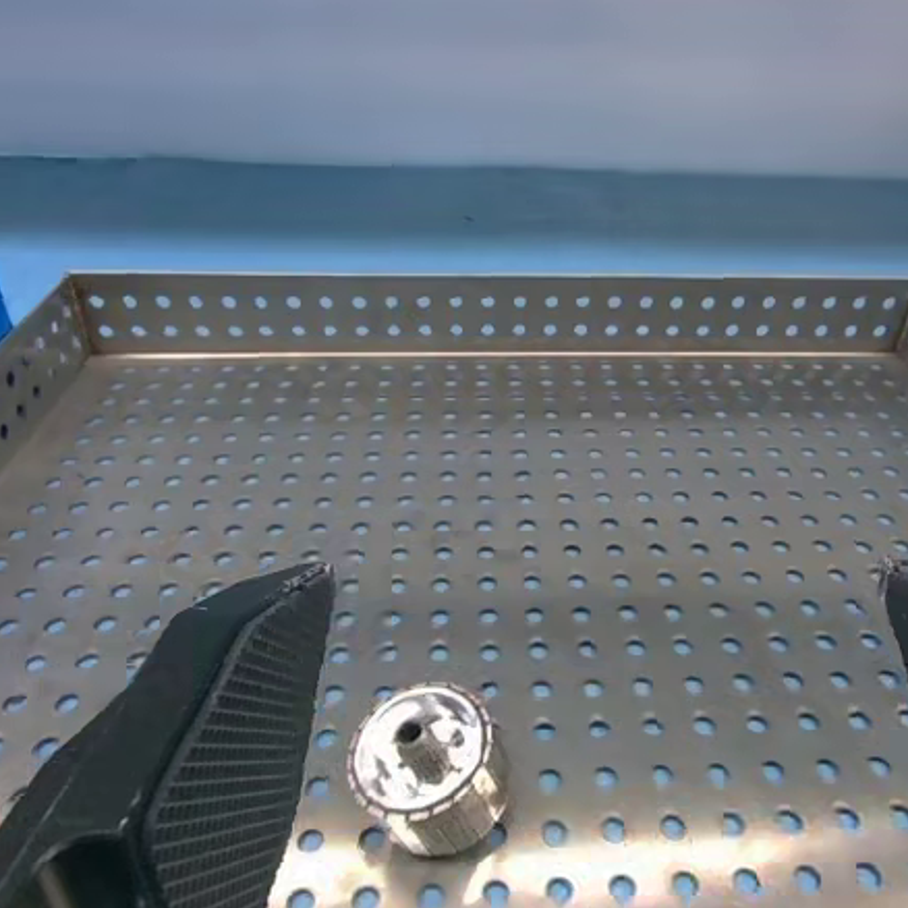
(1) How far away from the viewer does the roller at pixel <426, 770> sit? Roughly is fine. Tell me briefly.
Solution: The z-distance from the camera to the roller at pixel <426, 770> is 0.19 m.
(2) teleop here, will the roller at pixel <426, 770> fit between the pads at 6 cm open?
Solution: Yes.
